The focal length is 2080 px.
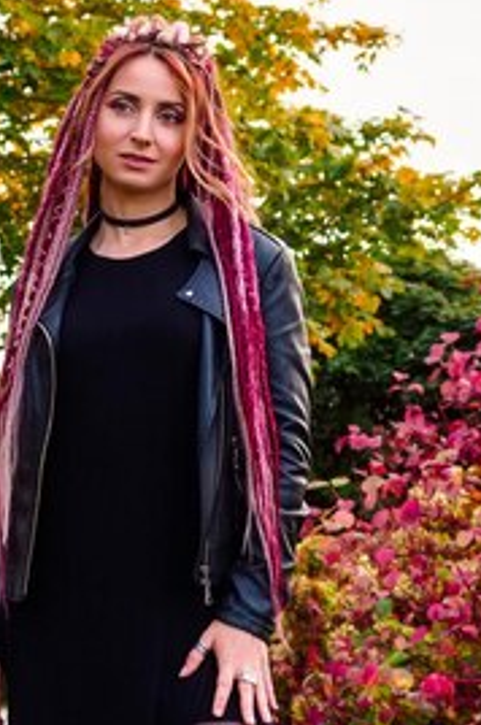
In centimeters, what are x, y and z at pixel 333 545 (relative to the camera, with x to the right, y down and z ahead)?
(43, 84, 958)

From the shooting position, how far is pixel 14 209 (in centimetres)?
1419

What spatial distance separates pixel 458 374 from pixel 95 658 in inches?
213

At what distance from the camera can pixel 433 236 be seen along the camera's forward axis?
15.1 m

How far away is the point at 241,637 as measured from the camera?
340 centimetres

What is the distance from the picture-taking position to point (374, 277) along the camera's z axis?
47.6ft

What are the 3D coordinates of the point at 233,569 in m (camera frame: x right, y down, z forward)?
(-0.01, 0.35, 3.47)

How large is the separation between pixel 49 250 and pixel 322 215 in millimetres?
10910

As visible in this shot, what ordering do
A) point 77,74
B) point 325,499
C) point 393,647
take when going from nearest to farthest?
point 393,647 < point 77,74 < point 325,499

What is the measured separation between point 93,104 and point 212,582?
2.91 ft

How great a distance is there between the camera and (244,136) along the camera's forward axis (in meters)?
13.6

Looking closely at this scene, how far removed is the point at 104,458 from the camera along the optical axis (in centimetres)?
351

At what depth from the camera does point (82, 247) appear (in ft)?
12.3

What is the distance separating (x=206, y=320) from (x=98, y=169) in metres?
0.45

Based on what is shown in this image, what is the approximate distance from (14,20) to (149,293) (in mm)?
10042

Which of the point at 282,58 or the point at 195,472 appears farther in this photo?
the point at 282,58

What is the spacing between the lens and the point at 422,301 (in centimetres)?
2917

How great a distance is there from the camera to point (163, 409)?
11.5ft

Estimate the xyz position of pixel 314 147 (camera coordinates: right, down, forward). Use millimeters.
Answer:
(519, -1502, 14613)

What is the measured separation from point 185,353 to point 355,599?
6.27 meters

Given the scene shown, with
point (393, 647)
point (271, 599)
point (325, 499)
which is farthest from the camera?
point (325, 499)

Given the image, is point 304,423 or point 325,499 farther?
point 325,499

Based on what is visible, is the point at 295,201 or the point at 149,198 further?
the point at 295,201
